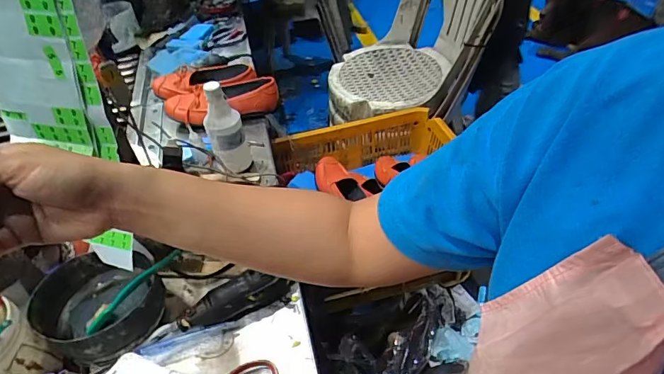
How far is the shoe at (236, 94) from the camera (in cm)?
99.3
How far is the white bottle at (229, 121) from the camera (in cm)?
81.7
